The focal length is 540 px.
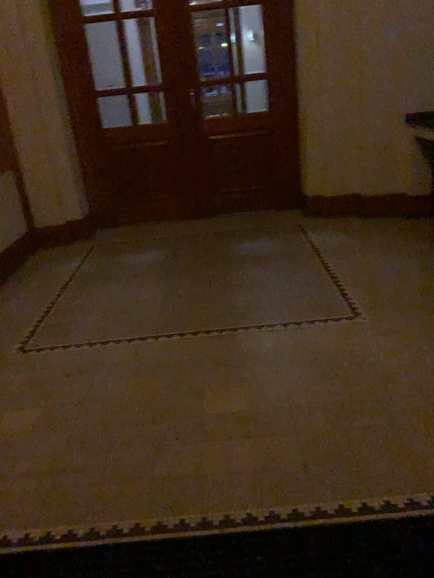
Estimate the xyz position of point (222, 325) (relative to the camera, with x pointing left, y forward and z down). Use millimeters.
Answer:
(-32, 3369, 226)

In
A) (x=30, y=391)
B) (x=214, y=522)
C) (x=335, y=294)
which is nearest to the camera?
(x=214, y=522)

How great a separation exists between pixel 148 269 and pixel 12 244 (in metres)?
1.27

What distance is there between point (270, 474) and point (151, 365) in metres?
1.10

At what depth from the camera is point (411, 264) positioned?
3.99m

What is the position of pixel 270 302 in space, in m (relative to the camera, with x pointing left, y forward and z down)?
(-0.36, 3.62, 0.09)

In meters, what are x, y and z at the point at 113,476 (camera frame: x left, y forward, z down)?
(0.41, 2.16, 0.75)

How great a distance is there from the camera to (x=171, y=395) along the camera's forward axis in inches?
105

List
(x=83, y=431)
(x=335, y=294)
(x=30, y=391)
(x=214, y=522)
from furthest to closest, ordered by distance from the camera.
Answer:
(x=335, y=294)
(x=30, y=391)
(x=83, y=431)
(x=214, y=522)

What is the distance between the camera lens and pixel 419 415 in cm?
232

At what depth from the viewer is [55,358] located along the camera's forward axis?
319cm

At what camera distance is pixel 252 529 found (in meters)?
1.83

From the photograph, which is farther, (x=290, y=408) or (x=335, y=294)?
(x=335, y=294)

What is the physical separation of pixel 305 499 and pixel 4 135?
161 inches

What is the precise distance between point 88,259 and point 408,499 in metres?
3.75

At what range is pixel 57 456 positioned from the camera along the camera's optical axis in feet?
7.59

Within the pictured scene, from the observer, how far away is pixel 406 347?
287 cm

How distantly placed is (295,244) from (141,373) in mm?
2319

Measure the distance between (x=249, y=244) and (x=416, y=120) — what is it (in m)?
1.87

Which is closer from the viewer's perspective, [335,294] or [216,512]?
[216,512]

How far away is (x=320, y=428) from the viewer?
7.60 ft

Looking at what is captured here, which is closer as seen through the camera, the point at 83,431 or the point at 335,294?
the point at 83,431

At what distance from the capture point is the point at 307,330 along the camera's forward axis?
3189mm
